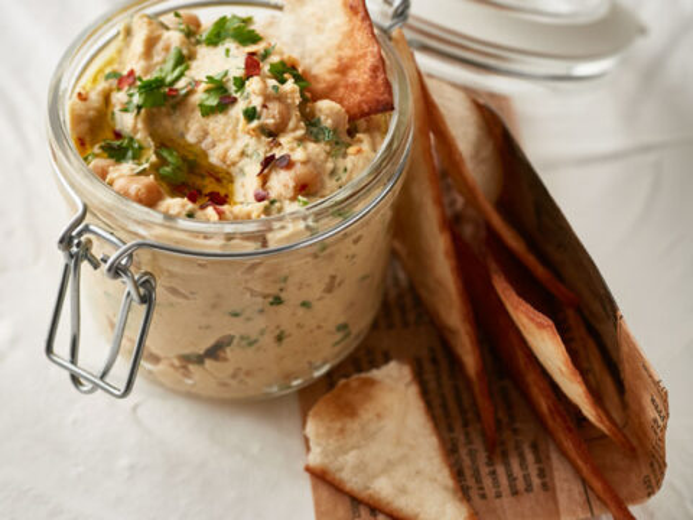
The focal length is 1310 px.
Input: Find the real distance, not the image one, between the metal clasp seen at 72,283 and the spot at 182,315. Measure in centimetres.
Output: 3 centimetres
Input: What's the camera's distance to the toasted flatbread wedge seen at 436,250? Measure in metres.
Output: 0.38 metres
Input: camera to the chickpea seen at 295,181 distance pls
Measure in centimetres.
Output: 33 centimetres
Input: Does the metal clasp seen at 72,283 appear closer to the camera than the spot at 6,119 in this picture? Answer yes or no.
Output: yes
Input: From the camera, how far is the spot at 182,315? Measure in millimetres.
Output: 342 millimetres
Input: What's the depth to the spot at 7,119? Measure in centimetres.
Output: 45 centimetres
